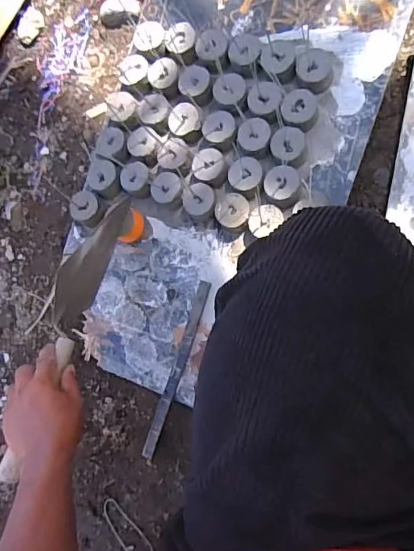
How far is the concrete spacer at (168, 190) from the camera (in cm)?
70.2
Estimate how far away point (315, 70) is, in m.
0.640
